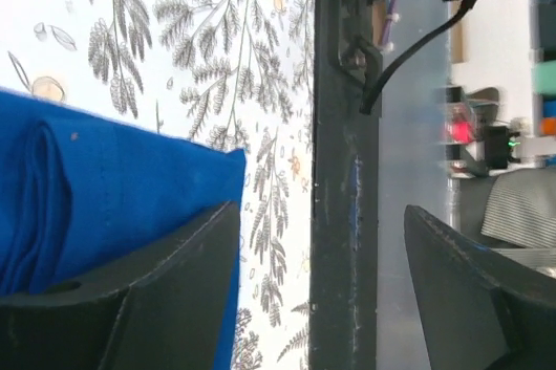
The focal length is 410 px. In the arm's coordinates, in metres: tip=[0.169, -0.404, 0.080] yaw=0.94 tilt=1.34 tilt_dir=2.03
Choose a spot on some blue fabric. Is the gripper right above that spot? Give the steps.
Blue fabric: pixel (92, 188)
Going straight down, the gripper lands at: (196, 214)
Gap right in the image ≈ -0.063 m
Gap up in the image ≈ 0.005 m
Image right, in the arm's axes = (cos(yaw), sin(yaw)) = (cos(0.94), sin(0.94)) = (0.590, 0.808)
Image up, in the arm's axes = (-sin(yaw), cos(yaw)) = (-0.808, 0.590)
Move = gap right × image right + gap up × image up = -0.063 × (0.590, 0.808) + 0.005 × (-0.808, 0.590) = (-0.041, -0.048) m
New position = tip + move = (0.169, -0.404) + (-0.041, -0.048) = (0.128, -0.452) m
Length of the move = √((-0.041)² + (-0.048)²) = 0.063 m
Lined up (within 0.02 m)? 0.063 ≥ 0.02, so no
